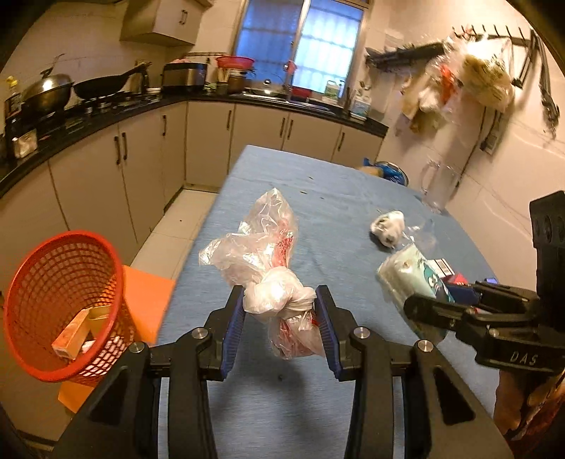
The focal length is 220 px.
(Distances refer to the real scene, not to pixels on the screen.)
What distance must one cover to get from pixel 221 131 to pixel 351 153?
0.95m

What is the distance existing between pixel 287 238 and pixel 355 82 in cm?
203.5

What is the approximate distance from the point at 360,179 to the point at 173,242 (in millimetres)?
1110

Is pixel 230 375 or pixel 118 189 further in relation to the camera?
pixel 118 189

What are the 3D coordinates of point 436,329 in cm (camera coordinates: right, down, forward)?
(11.0, 6.6, 11.4)

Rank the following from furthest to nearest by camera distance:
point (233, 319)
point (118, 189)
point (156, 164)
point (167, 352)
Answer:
point (156, 164) → point (118, 189) → point (233, 319) → point (167, 352)

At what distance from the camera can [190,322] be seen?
171mm

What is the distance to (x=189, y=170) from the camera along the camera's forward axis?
1557 mm

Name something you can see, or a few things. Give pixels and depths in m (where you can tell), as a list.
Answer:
- knotted clear plastic bag (268, 261)
- glass jug (438, 187)
- orange stool (148, 304): 0.339 m
- blue table (318, 191): 0.437 m
- red mesh basket (60, 311)

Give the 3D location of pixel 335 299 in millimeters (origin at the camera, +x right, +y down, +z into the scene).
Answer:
(61, 72, 231)

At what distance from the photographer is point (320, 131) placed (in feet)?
4.48

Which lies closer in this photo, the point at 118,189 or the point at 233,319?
the point at 233,319

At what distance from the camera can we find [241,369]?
0.15 metres

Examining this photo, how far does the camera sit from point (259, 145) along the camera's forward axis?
1439 millimetres

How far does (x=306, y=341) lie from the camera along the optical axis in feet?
0.35

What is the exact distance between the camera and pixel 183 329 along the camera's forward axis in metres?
0.16

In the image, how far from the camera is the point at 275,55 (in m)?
1.51

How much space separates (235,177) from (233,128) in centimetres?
117.5
